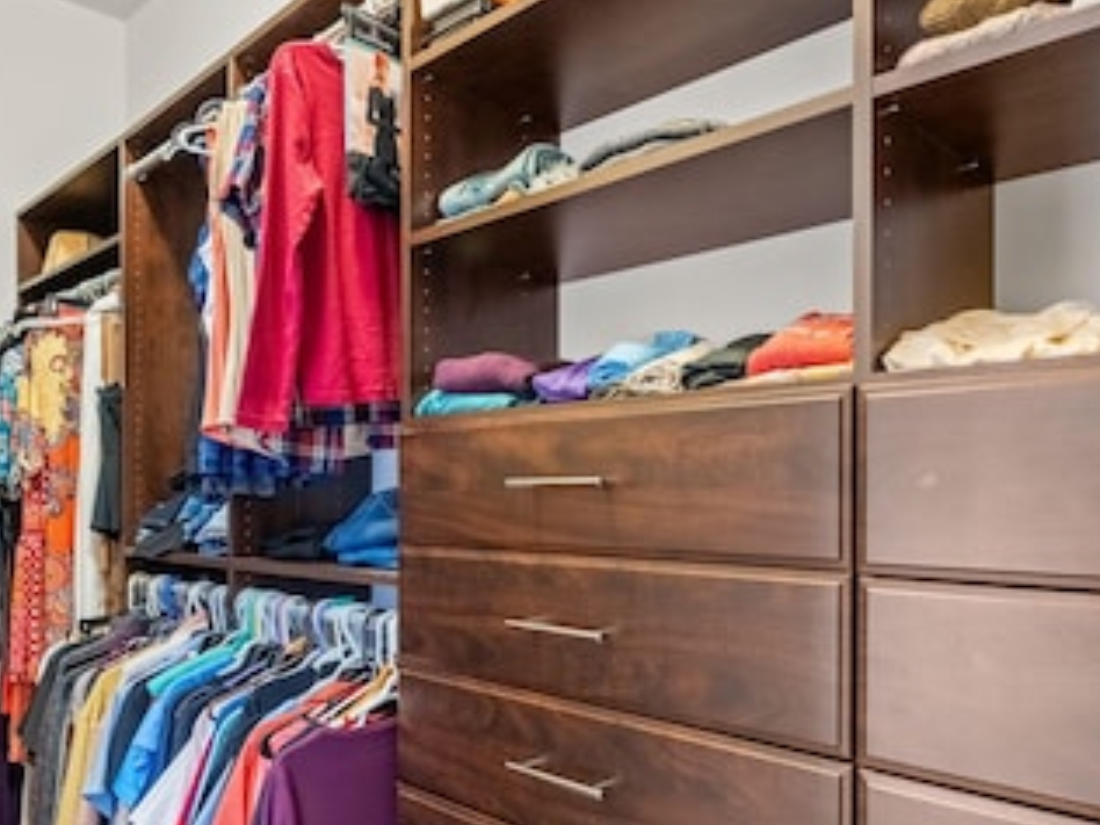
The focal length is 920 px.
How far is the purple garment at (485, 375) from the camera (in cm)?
141.1
